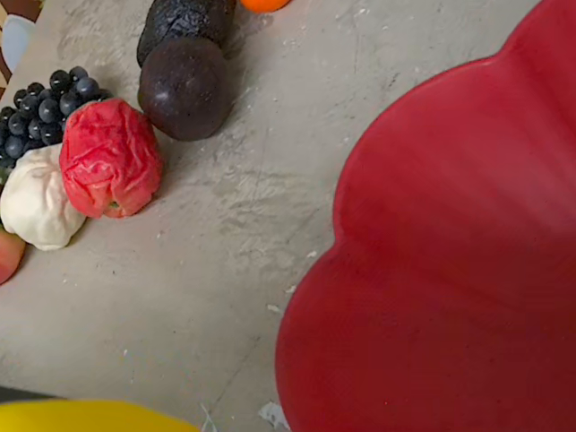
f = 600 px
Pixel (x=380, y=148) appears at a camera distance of 28 cm.
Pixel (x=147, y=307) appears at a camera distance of 38 cm.
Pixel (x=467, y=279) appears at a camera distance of 28 cm.
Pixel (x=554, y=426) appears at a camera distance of 25 cm.
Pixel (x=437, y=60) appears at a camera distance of 35 cm.
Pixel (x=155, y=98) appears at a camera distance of 38 cm.
